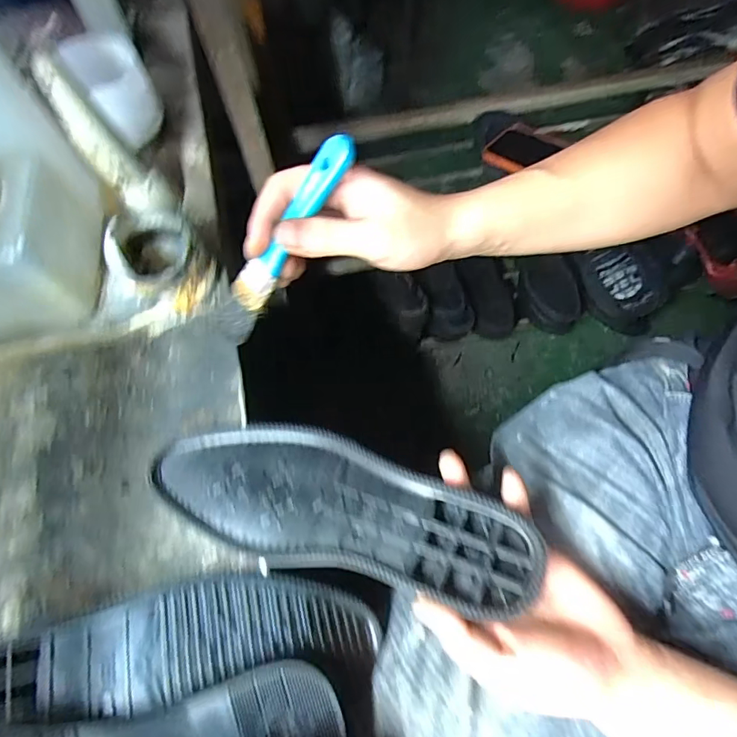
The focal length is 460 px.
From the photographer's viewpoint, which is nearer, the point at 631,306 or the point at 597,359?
the point at 631,306

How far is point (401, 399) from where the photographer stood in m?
1.12

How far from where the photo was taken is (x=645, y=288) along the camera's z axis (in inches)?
38.37

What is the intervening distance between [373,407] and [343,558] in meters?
0.81

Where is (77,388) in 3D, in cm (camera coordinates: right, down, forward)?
(-24.4, 1.6, 38.6)

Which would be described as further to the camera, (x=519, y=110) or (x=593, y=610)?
(x=519, y=110)

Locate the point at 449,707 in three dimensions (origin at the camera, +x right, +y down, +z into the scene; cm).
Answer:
(5.1, 21.3, 28.9)

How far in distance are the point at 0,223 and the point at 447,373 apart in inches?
36.85

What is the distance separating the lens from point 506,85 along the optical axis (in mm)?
1701

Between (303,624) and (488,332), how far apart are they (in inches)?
31.83

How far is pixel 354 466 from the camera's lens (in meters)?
0.33

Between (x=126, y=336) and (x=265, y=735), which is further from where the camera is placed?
(x=126, y=336)

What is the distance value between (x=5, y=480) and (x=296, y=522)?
23.5cm

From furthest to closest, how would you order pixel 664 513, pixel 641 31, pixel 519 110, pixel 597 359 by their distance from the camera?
pixel 641 31 → pixel 597 359 → pixel 519 110 → pixel 664 513

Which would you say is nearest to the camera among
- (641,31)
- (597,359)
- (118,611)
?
(118,611)

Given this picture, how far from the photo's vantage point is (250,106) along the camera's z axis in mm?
437

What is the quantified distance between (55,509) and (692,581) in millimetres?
489

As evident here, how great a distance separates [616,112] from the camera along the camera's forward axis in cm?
84.2

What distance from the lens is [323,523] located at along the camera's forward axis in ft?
1.05

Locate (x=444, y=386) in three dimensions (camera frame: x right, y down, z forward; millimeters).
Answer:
(187, 45, 1130)

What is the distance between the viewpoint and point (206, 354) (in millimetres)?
392

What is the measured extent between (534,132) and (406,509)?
2.528 feet

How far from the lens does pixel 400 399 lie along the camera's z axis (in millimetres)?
1117
